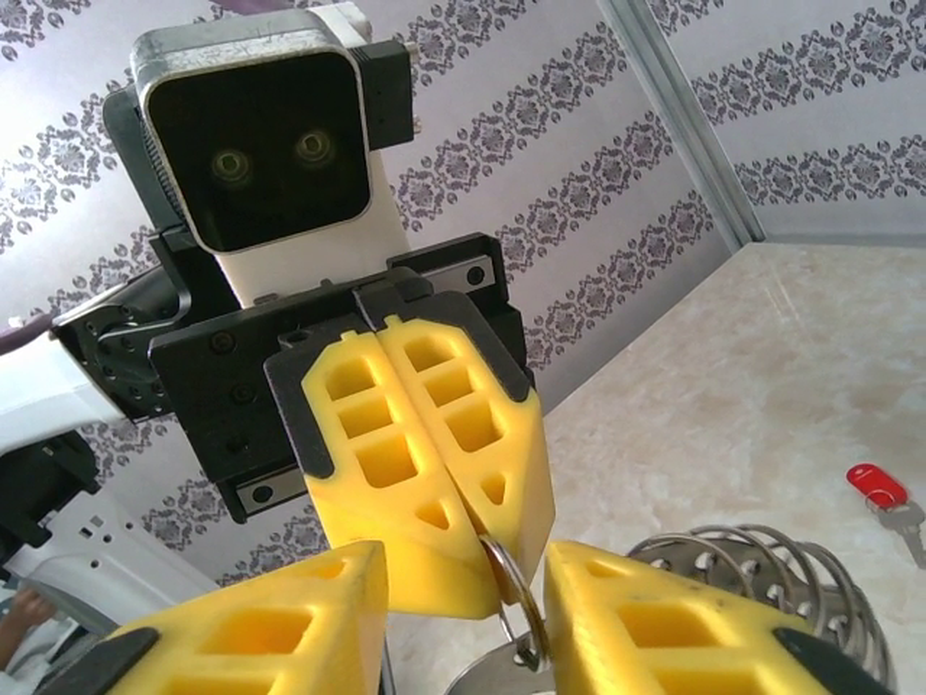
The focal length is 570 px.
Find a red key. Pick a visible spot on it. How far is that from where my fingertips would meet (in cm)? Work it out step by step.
Where the fingertips would meet: at (467, 568), depth: about 9.3 cm
Red key: at (878, 488), depth: about 40.9 cm
Ahead = object depth - fingertip depth = 40.9 - 9.3 = 31.6 cm
Right of the fingertips: about 30.2 cm
Down from the fingertips: about 6.3 cm
Straight-line distance = sqrt(ahead^2 + right^2 + down^2) = sqrt(31.6^2 + 30.2^2 + 6.3^2) = 44.2 cm
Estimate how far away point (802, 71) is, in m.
0.616
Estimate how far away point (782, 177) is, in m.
0.742
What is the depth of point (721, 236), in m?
0.868
